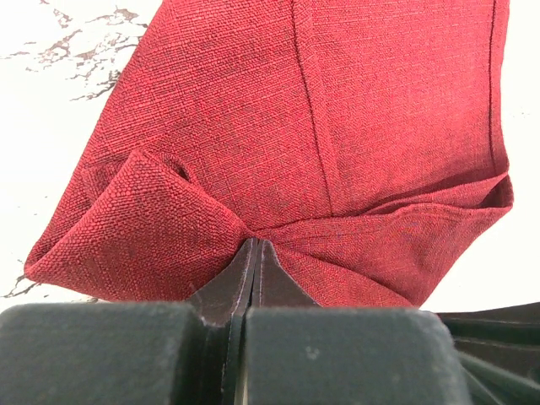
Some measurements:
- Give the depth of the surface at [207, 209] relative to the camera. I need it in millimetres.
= 125
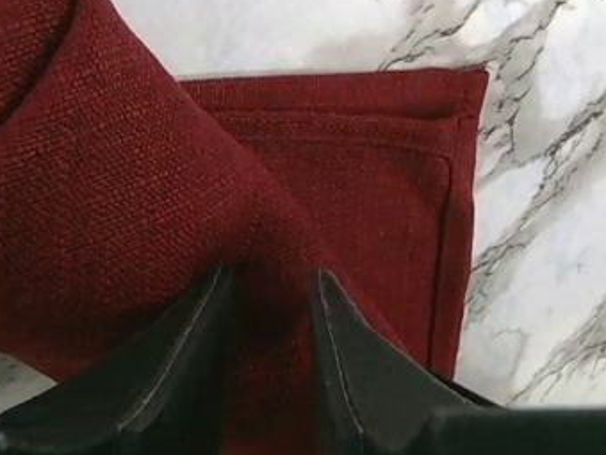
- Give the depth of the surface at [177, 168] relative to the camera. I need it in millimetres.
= 129
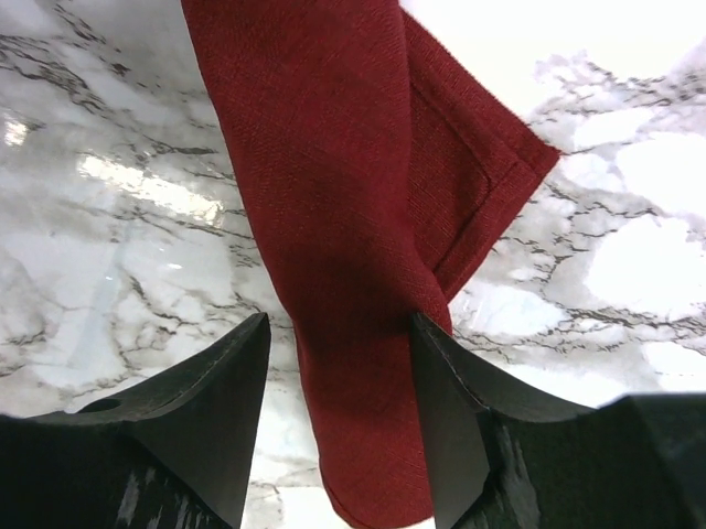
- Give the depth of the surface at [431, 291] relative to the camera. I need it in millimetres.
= 155
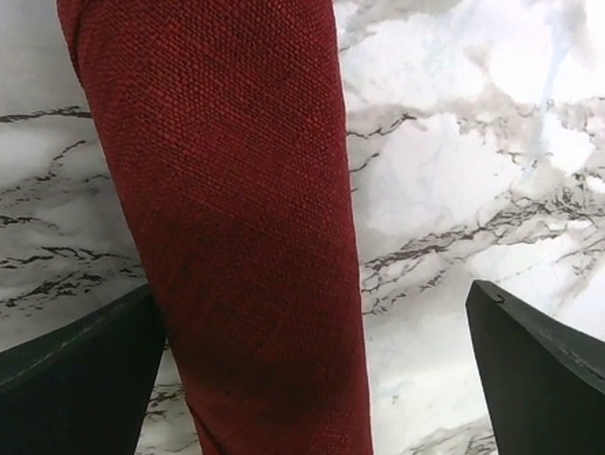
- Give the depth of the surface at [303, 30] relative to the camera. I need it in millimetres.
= 103
